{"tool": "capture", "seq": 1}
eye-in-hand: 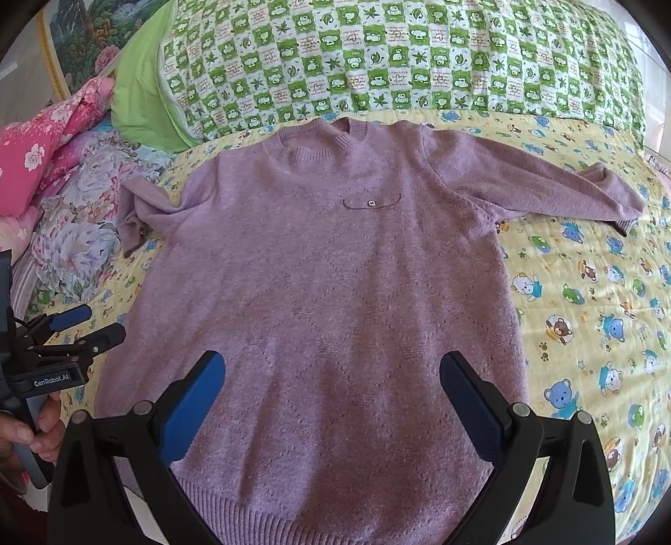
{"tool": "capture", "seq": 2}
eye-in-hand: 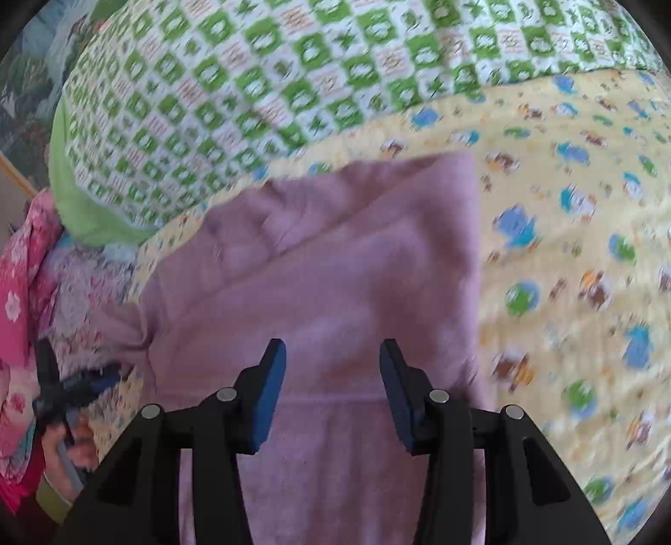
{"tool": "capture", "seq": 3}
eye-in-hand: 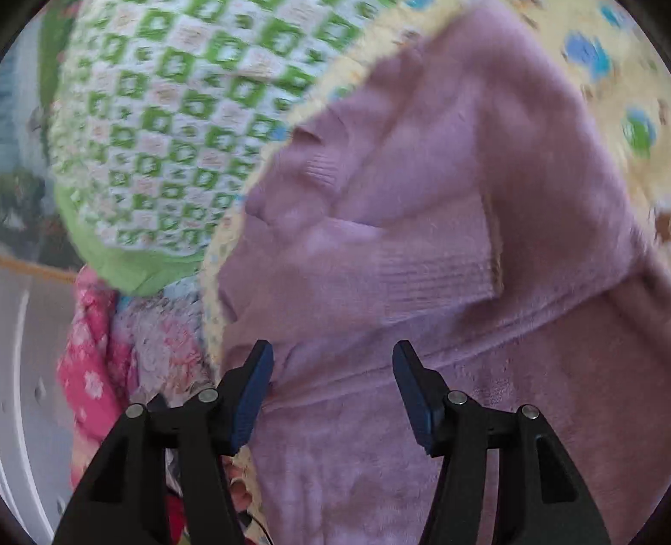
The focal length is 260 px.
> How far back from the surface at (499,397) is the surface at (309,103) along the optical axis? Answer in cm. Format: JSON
{"estimate_cm": 13.9}
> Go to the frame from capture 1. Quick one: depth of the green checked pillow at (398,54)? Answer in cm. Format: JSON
{"estimate_cm": 35.2}
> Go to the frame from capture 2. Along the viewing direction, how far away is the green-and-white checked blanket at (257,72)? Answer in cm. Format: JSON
{"estimate_cm": 23.9}
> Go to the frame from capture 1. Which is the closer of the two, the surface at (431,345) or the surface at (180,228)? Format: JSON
{"estimate": "surface at (431,345)"}
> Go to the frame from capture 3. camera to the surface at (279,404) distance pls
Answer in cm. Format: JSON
{"estimate_cm": 27.6}
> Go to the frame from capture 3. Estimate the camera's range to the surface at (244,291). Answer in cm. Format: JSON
{"estimate_cm": 33.2}
